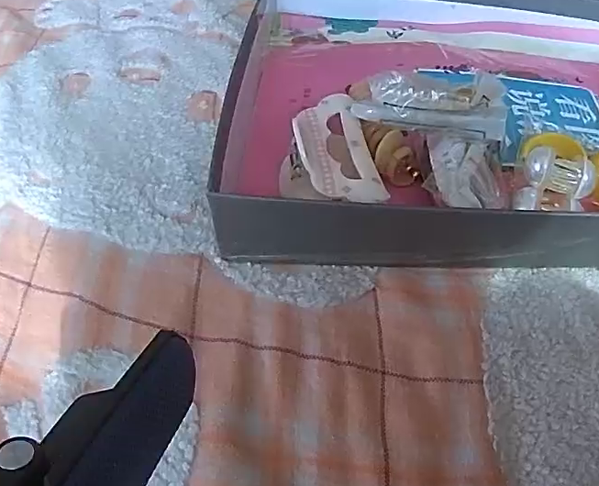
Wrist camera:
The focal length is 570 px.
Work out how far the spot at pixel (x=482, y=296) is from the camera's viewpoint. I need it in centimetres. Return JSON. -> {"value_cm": 22.8}
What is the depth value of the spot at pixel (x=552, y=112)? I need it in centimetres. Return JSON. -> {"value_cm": 30.6}
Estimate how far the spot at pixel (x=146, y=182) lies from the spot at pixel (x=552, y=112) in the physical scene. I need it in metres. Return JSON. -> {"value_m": 0.233}
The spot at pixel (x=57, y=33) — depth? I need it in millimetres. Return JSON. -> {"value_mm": 365}
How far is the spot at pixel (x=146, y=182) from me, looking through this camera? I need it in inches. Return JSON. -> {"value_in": 10.6}
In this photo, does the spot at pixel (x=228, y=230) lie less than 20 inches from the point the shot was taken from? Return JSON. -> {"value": true}
